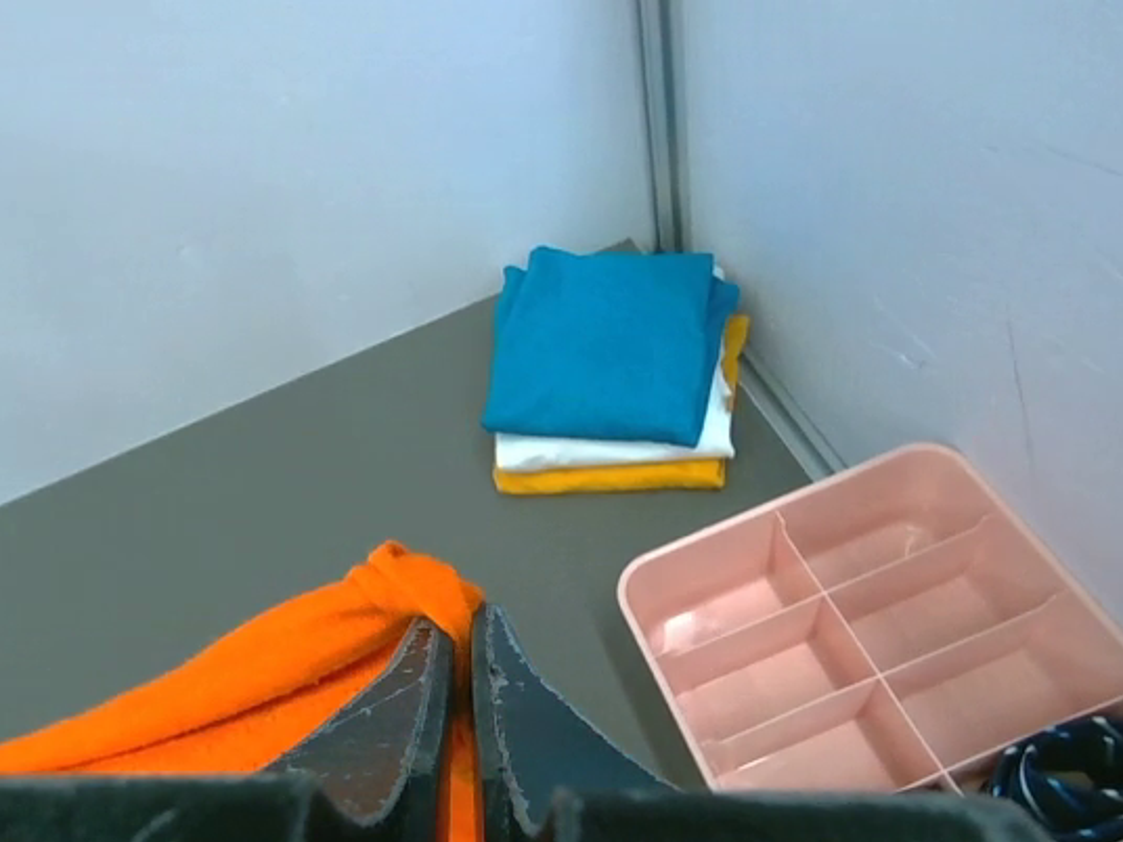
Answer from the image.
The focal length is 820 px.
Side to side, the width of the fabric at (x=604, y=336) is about 18 centimeters.
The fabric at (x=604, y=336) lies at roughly 65 centimeters from the camera.
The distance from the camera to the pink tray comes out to 54 centimeters.
